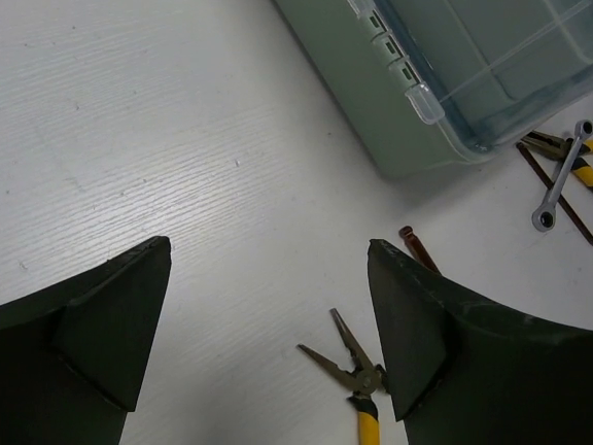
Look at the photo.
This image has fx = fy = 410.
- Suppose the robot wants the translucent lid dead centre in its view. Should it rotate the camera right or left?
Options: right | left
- right
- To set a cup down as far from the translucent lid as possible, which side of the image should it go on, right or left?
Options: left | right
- left
